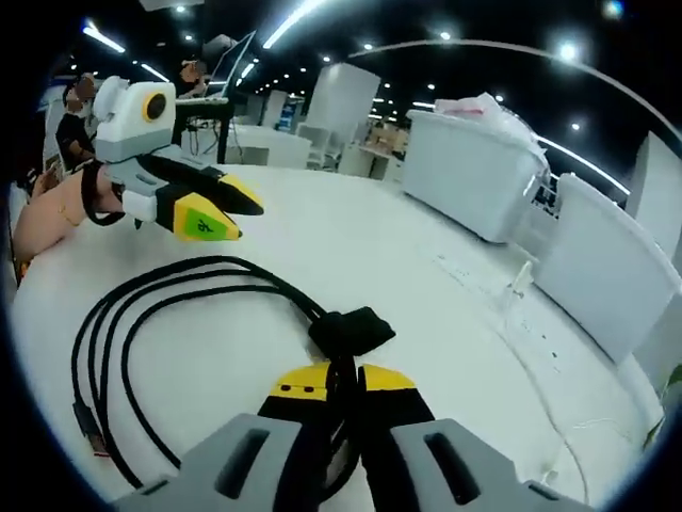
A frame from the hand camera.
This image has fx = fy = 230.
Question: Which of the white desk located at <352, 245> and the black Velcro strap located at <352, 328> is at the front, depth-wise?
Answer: black Velcro strap

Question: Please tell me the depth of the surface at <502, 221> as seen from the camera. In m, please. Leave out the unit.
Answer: 0.463

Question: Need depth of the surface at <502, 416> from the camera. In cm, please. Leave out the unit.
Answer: 10.9

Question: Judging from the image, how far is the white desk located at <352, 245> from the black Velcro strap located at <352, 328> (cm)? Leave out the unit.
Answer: 14.6

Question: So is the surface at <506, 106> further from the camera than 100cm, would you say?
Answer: Yes

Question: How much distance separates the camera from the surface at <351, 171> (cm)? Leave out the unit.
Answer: 377.4

